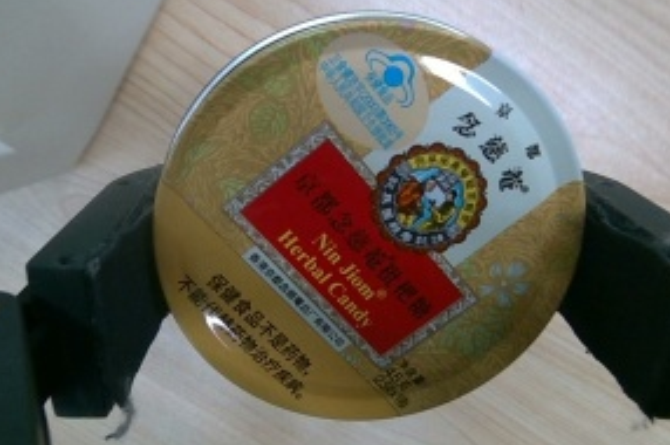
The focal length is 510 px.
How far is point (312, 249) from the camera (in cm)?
7.9
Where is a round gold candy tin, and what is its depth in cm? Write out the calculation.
Position in the image: (368, 214)
Endpoints: (155, 216), (582, 216)
Size in pixels = 582 − 155 = 427 px
True size ≈ 6.6 cm
Depth = focal length × true size ÷ size in pixels = 510 × 6.6 ÷ 427 = 7.9 cm
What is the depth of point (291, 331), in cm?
8.2
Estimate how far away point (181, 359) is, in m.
0.203
